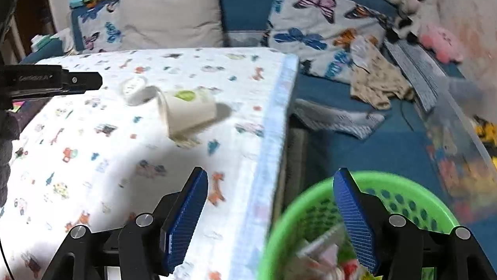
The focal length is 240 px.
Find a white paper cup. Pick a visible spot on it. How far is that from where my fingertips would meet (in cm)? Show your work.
Where the fingertips would meet: pixel (272, 176), depth ~ 12.9 cm
White paper cup: pixel (184, 110), depth ~ 34.3 cm
Forward = object depth - fingertip depth = 34.3 - 12.9 = 21.4 cm
Right of the fingertips ~ -12.8 cm
Down from the fingertips ~ -3.5 cm
Total distance = sqrt(forward**2 + right**2 + down**2) = sqrt(21.4**2 + (-12.8)**2 + (-3.5)**2) = 25.2 cm
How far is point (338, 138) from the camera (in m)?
0.779
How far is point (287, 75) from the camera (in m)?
0.510
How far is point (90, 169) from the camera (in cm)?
30.1
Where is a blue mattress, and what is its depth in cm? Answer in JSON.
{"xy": [396, 148], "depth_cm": 73.7}
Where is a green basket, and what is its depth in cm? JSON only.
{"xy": [313, 213], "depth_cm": 29.2}
